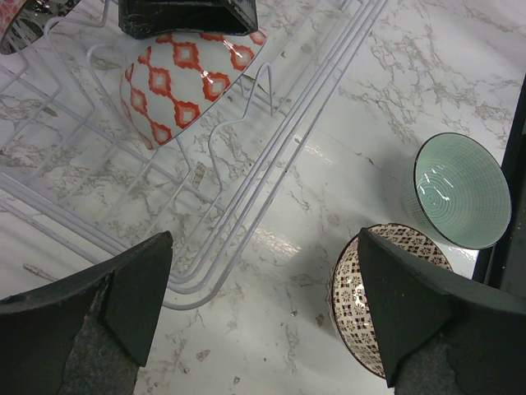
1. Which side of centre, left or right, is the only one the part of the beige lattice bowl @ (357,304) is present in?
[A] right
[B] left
A
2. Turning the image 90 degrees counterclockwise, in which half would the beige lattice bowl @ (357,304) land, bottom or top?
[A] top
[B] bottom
A
